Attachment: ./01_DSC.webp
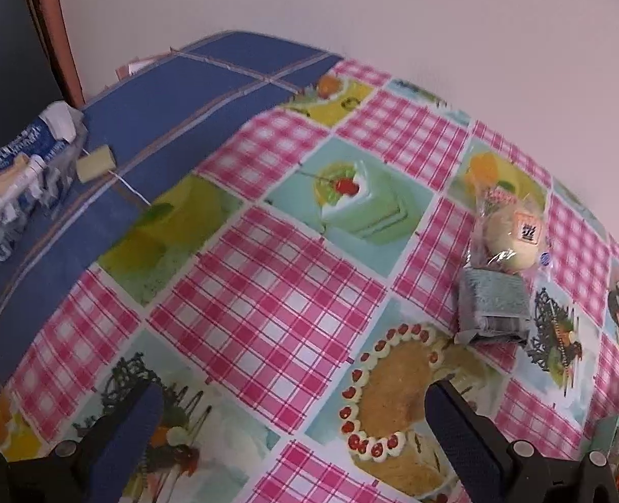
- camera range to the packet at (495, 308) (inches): 7.8
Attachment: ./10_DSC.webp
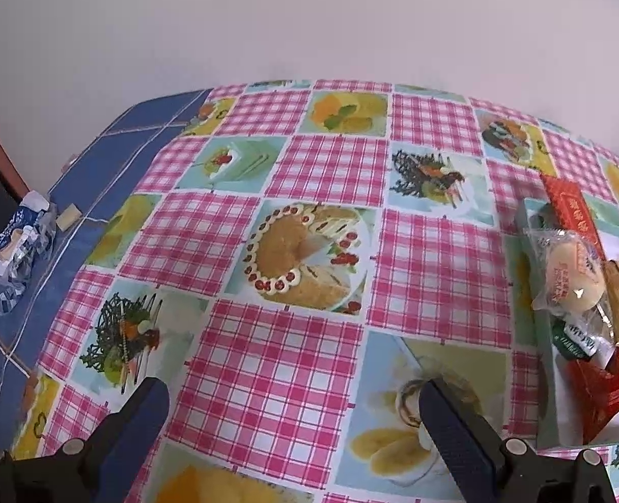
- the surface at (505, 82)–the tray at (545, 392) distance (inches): 18.3
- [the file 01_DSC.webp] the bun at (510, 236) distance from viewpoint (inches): 8.7
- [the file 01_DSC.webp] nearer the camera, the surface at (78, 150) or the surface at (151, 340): surface at (151, 340)
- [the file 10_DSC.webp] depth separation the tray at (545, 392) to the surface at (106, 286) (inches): 4.4
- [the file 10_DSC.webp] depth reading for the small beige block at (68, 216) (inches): 14.0
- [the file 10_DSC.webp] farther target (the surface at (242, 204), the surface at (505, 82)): surface at (505, 82)
